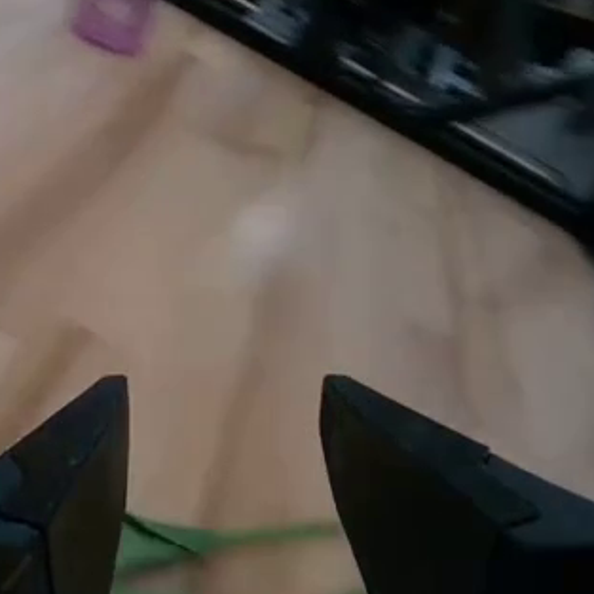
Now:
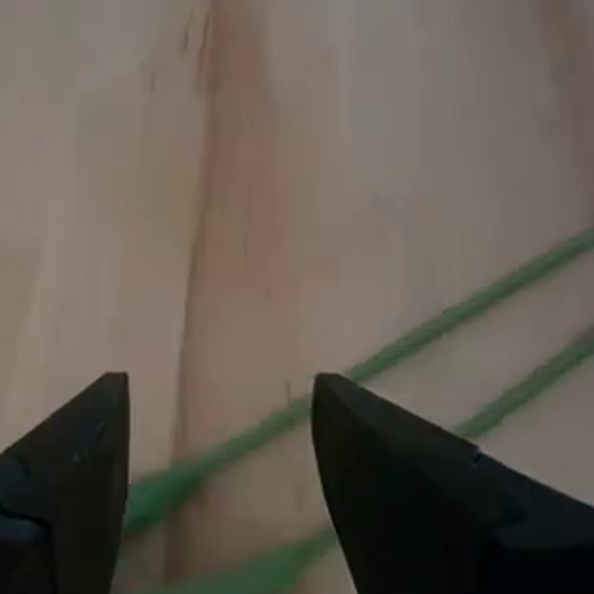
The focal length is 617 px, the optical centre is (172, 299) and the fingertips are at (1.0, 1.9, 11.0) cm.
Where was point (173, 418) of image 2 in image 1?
[206, 492]
